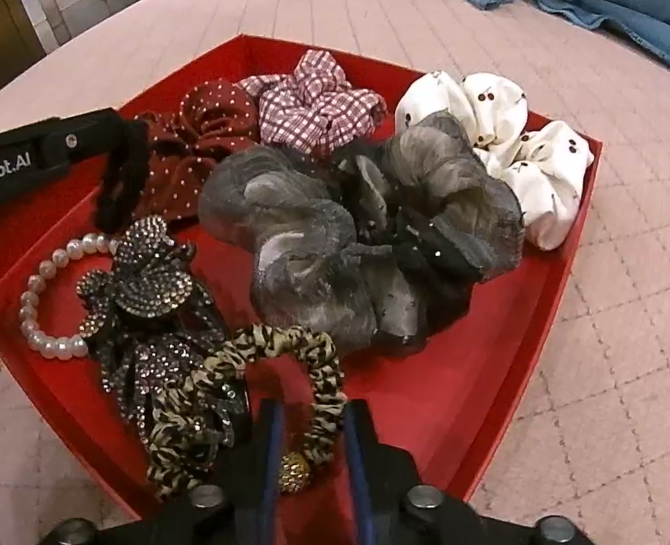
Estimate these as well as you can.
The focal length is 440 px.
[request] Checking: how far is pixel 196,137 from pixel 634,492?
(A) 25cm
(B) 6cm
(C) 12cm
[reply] A
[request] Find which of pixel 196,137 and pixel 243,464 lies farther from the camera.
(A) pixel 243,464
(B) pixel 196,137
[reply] B
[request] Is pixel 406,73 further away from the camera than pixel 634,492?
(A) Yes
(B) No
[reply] A
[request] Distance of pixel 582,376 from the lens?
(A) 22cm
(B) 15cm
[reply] B
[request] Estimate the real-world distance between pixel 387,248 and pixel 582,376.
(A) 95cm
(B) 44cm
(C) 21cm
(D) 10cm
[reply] D
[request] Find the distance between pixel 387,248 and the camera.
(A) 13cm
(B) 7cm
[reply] A
